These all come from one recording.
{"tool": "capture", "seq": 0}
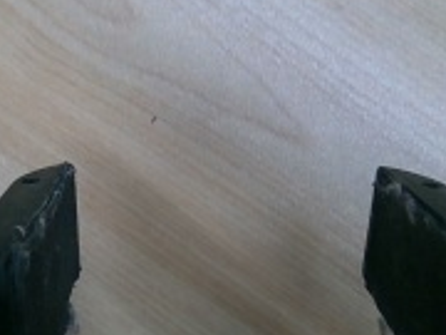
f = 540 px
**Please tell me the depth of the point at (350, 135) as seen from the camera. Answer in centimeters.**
12.7 centimeters

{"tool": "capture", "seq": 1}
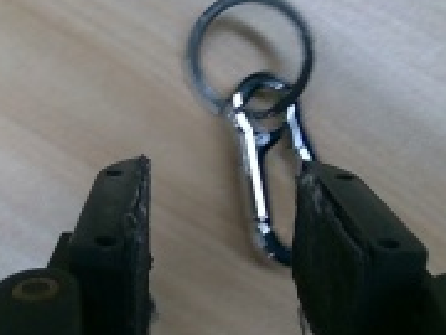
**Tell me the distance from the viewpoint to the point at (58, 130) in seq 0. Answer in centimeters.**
12.1 centimeters

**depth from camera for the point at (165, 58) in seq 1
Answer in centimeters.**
13.3 centimeters

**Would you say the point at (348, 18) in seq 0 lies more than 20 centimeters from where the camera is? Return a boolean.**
false

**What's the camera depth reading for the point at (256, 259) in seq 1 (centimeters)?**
13.9 centimeters

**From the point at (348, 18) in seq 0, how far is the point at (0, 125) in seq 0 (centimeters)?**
8.5 centimeters

